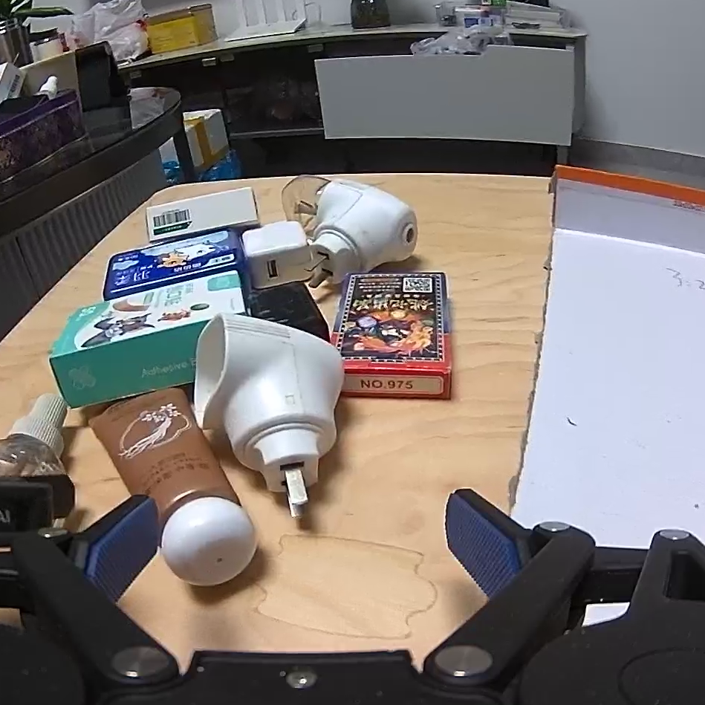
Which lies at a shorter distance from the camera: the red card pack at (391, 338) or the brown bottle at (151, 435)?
The brown bottle sits closer.

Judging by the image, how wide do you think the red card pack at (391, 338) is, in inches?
Best guess: 2.2 inches.

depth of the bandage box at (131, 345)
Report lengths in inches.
It's roughly 9.9 inches from the lens.

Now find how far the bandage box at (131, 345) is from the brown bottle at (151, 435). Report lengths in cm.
Roughly 5.2 centimeters in a straight line.

